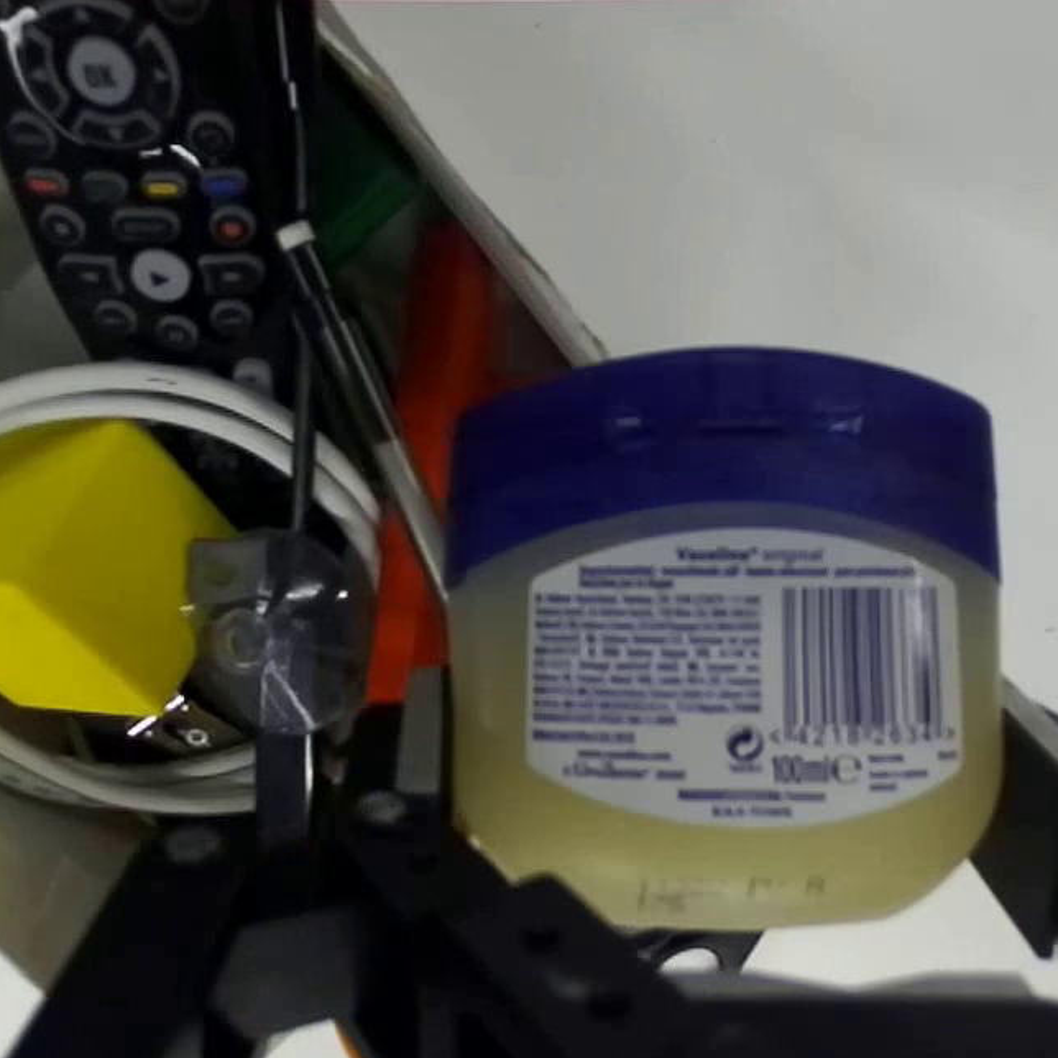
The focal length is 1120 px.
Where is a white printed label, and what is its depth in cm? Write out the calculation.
Location: (745, 649)
Edges: (529, 677), (958, 677)
Size in pixels = 958 - 529 = 429 px
Real size ≈ 5.1 cm
Depth = focal length × real size / size in pixels = 1120 × 5.1 / 429 = 13.3 cm
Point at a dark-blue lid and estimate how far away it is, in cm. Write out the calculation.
Location: (723, 423)
Edges: (452, 468), (991, 460)
Size in pixels = √((991 - 452)² + (468 - 460)²) = 539 px
Real size ≈ 6.9 cm
Depth = focal length × real size / size in pixels = 1120 × 6.9 / 539 = 14.3 cm
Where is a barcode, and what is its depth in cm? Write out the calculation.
Location: (861, 628)
Edges: (782, 663), (943, 663)
Size in pixels = 943 - 782 = 161 px
Real size ≈ 2.0 cm
Depth = focal length × real size / size in pixels = 1120 × 2.0 / 161 = 13.9 cm
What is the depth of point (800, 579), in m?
0.133
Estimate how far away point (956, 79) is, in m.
0.280
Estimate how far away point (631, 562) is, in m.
0.135
